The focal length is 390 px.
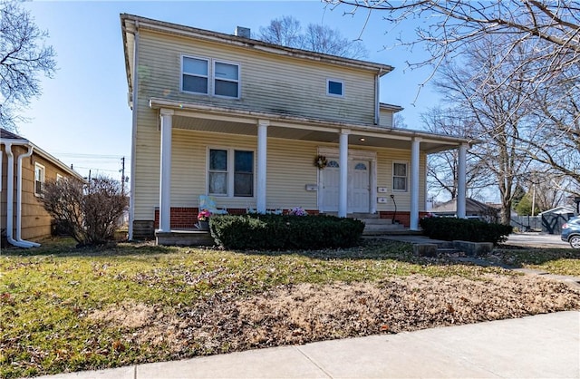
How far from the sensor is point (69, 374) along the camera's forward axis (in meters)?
3.04

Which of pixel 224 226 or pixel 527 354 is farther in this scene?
pixel 224 226

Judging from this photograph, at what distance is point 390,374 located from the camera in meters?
3.18

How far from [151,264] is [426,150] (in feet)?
39.4

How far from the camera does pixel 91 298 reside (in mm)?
4695

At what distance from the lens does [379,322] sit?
4.43m

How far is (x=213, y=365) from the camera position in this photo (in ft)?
10.6

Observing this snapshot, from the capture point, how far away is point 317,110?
14.1 m

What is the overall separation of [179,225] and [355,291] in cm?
780

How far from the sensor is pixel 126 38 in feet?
39.8

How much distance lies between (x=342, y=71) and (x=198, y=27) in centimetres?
539

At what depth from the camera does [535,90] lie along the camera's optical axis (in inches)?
206

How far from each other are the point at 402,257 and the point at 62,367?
6.72 m

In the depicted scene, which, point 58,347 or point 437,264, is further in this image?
point 437,264

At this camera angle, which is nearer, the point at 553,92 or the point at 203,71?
the point at 553,92

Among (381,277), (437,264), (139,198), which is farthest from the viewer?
(139,198)

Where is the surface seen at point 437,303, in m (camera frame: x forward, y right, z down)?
(5.14, 1.94, 1.50)

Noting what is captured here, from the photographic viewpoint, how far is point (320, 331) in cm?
407

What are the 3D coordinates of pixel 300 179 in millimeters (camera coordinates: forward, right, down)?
(13609, 363, -363)

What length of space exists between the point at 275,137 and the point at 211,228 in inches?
179

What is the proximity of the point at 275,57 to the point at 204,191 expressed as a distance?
5292 millimetres

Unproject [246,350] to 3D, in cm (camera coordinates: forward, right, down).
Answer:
(358, -40, 147)

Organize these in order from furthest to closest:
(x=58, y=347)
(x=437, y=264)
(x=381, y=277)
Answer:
1. (x=437, y=264)
2. (x=381, y=277)
3. (x=58, y=347)
